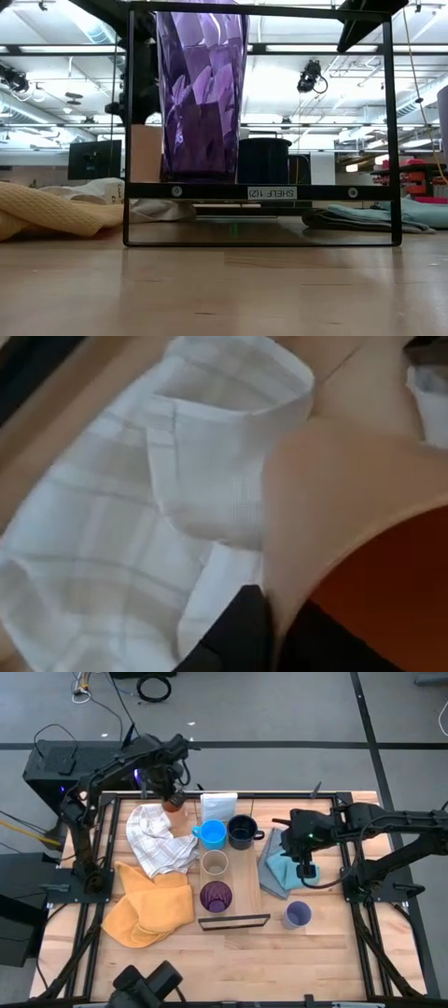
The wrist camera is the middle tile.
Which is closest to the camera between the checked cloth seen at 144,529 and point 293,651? Point 293,651
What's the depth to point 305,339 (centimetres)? 21.8 centimetres
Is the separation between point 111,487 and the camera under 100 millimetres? No
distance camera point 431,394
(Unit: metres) 0.219 metres
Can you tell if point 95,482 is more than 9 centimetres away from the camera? Yes
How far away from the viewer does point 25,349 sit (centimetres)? 21.7 centimetres
